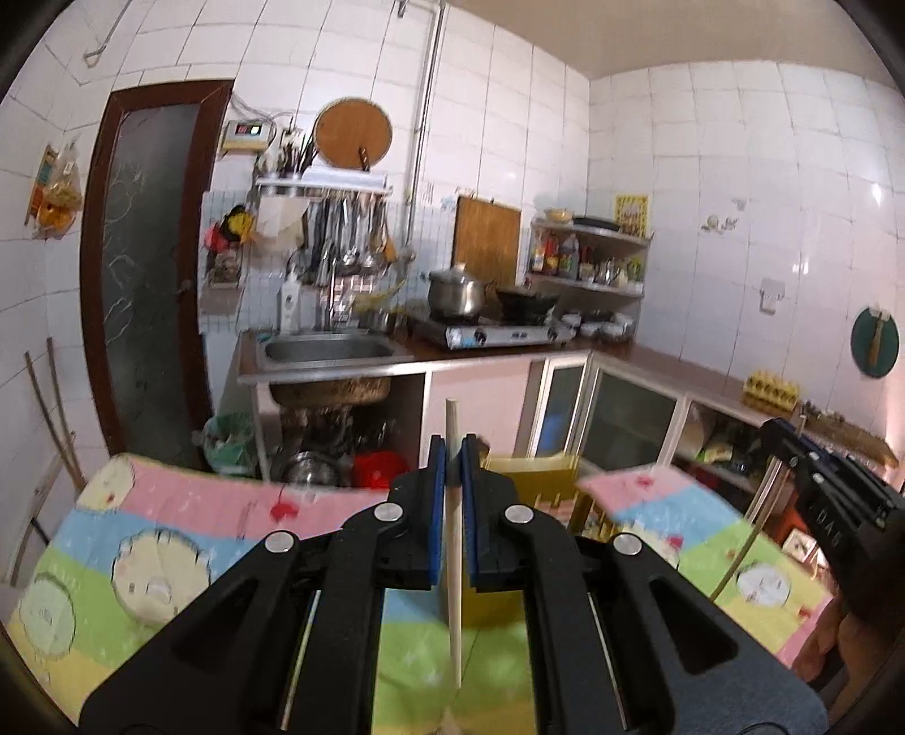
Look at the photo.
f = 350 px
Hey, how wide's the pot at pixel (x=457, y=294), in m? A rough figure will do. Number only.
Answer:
0.2
